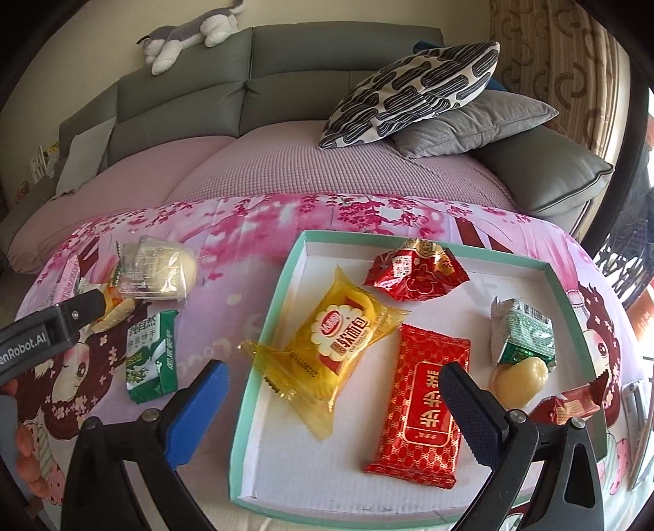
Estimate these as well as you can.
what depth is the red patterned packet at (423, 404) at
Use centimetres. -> Maybe 14.5 centimetres.
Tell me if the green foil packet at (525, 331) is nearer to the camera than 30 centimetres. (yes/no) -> Yes.
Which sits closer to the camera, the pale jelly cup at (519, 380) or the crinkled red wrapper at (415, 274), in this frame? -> The closer one is the pale jelly cup.
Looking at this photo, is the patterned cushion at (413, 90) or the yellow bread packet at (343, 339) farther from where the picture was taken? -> The patterned cushion lies farther out.
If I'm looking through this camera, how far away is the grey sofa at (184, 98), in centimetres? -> It's about 67.6 centimetres away.
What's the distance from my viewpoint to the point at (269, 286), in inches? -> Estimated at 9.2 inches.
